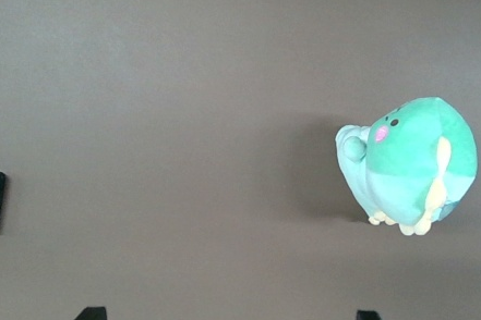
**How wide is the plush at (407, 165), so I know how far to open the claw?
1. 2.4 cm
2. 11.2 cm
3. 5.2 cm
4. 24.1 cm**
2. 11.2 cm

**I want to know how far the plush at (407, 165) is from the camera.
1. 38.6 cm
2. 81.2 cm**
1. 38.6 cm

